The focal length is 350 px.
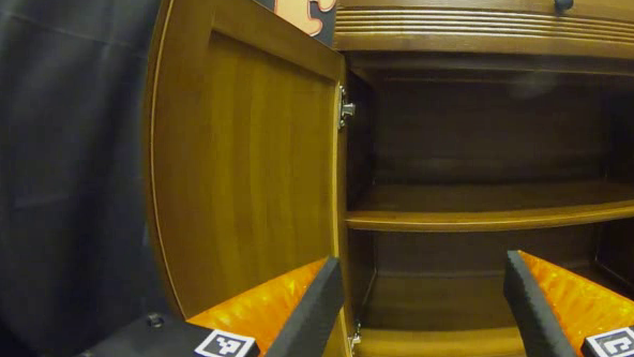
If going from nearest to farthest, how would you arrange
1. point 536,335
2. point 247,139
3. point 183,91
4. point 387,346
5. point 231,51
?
point 536,335 < point 183,91 < point 231,51 < point 247,139 < point 387,346

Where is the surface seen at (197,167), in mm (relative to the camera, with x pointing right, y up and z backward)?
(-70, 4, -193)

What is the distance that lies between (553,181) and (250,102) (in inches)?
25.81

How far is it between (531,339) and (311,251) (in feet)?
0.888

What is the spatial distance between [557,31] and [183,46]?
0.399m

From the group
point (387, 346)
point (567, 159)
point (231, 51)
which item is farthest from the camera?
point (567, 159)

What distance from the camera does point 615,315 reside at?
7.1 centimetres

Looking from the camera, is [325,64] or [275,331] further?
[325,64]

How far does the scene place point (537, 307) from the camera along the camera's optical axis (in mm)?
94

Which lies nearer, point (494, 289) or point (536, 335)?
point (536, 335)

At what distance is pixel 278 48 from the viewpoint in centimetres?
25.7

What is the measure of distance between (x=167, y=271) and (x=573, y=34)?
47.4cm

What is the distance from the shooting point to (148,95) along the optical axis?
154 mm

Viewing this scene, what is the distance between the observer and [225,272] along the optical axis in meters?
0.218

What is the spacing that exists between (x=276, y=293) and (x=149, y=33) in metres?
0.980

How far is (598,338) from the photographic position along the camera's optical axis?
0.062m

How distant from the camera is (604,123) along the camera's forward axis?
0.561 meters

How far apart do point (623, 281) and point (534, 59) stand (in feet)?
1.990

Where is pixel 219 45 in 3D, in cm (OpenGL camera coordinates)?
(-6.5, 8.7, -19.3)

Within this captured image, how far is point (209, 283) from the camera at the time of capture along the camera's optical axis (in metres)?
0.200

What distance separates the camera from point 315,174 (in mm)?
354

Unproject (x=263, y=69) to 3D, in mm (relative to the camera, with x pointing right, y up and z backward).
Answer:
(-43, 90, -246)
